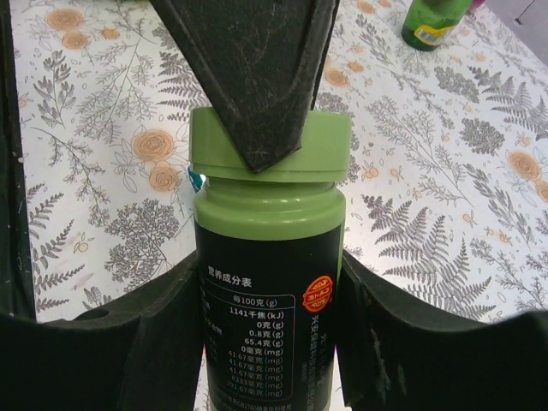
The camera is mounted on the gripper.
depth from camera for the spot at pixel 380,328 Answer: 77 millimeters
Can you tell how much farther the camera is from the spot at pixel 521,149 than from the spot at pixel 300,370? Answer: 305 millimeters
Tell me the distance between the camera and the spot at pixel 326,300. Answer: 103 millimeters
